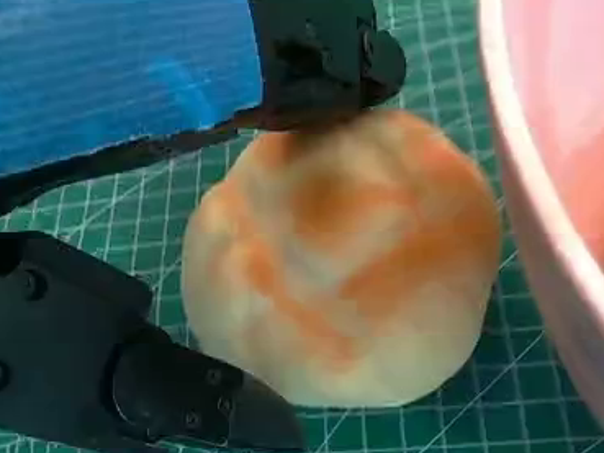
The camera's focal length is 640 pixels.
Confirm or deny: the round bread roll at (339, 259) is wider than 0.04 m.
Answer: yes
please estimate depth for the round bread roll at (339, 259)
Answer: ~5.4 in
